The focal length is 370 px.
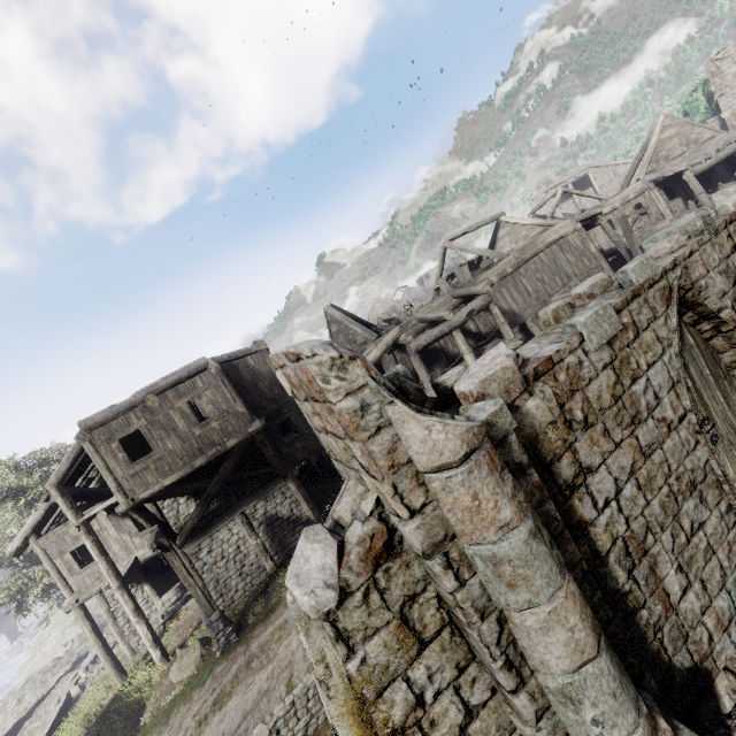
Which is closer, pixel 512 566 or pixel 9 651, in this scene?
pixel 512 566

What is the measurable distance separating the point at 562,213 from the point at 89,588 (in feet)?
188

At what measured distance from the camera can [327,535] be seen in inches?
120

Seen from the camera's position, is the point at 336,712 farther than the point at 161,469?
No

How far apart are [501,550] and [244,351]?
14.9 m

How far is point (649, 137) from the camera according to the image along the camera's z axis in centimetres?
2528

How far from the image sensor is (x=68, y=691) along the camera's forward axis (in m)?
18.7

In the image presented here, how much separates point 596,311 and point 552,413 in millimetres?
1421

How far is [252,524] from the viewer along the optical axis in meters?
15.3

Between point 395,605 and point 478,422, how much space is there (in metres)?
1.65

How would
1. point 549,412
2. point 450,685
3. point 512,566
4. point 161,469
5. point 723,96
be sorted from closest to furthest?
point 512,566
point 450,685
point 549,412
point 161,469
point 723,96

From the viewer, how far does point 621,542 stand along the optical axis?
4.10 m

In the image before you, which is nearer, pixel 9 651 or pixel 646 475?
pixel 646 475

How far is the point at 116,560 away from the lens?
51.8 feet

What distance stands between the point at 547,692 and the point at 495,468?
205cm

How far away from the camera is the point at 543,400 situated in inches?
149

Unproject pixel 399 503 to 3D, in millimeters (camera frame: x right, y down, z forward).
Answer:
(238, 1016, 2768)

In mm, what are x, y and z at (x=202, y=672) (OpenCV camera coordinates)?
(-5322, 9809, 11867)

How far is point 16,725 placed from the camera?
1902 centimetres

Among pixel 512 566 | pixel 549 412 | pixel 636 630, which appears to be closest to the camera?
pixel 512 566

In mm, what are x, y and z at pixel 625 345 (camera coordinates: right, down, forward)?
(3113, -272, 4457)

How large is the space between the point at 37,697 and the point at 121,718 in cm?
1438

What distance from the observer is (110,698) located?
15.2 metres
